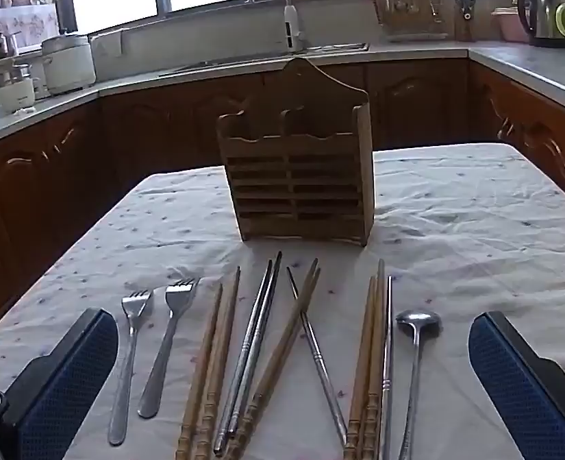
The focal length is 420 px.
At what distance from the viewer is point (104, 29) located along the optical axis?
1.835m

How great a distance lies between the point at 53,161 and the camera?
121.4 cm

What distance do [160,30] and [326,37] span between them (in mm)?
782

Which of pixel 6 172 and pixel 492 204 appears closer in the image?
pixel 492 204

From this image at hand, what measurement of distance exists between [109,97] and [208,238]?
1213 mm

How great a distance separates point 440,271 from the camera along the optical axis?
0.332 metres

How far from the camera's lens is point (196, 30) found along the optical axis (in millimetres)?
1725

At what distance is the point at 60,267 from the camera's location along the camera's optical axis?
42.0 cm

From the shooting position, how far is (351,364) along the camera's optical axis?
261mm

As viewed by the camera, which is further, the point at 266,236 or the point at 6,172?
the point at 6,172

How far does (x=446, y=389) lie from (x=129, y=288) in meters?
0.281

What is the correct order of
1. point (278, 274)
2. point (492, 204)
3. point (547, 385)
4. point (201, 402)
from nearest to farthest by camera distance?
point (547, 385) < point (201, 402) < point (278, 274) < point (492, 204)

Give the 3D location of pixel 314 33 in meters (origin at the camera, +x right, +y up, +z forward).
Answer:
(0.131, 0.815, 1.623)

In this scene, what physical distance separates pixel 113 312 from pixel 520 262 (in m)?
0.349

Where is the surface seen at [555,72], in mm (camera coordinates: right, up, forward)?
(502, 276, 612)

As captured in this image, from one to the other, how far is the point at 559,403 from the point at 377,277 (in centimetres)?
27.4

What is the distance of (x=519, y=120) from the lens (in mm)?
735

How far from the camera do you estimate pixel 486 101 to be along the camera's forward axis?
0.967 meters

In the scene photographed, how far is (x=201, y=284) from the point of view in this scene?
14.45 inches

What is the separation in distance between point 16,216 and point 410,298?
117.3 cm

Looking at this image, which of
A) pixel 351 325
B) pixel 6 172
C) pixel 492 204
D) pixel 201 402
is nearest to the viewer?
pixel 201 402

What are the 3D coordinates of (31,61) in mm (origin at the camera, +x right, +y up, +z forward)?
(-1151, 734, 1553)

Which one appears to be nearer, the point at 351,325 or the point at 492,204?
the point at 351,325
